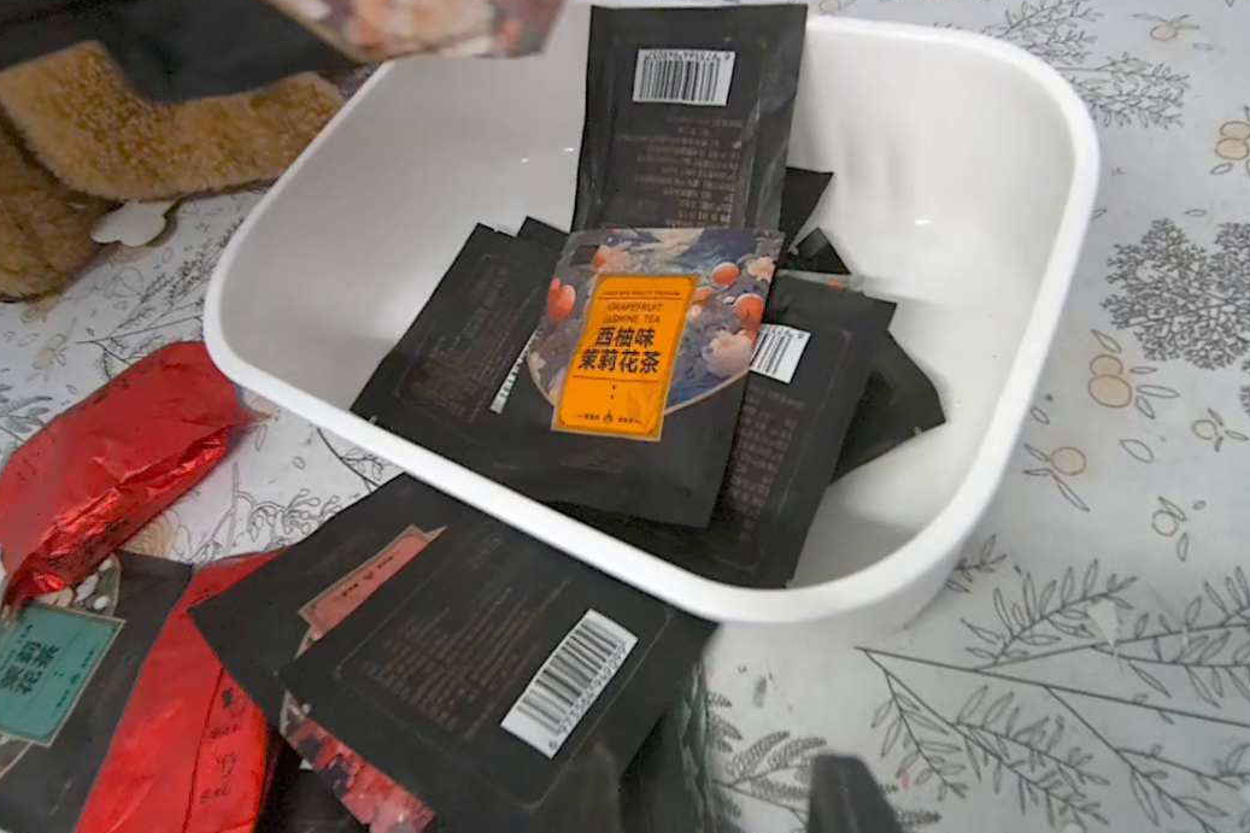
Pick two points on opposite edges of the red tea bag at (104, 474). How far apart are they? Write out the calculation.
Physical size ~ 5.1 cm
Endpoints: (58, 416), (144, 523)
Size in the image = sqrt((144 - 58)**2 + (523 - 416)**2) = 137 px
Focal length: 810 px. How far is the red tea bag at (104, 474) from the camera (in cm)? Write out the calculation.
Depth = focal length * physical size / size in the image = 810 * 5.1 / 137 = 30.2 cm
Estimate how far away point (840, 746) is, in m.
0.198
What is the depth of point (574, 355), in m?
0.248
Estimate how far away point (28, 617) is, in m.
0.278
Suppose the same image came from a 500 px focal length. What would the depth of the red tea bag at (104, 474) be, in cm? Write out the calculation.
Depth = focal length * physical size / size in the image = 500 * 5.1 / 137 = 18.6 cm
